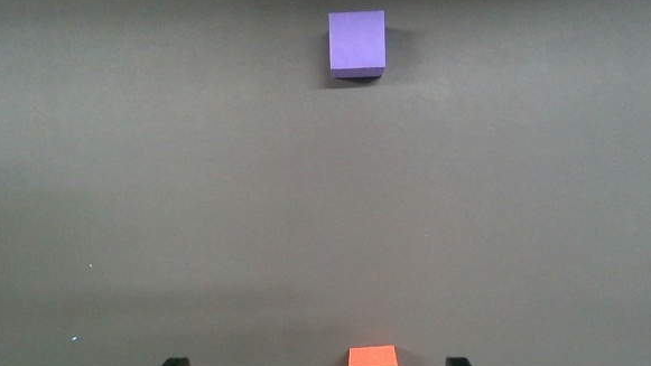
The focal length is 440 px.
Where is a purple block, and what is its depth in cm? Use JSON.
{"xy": [356, 43], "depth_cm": 47.1}
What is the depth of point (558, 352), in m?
0.573
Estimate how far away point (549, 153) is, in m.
0.534
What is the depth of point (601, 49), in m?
0.512
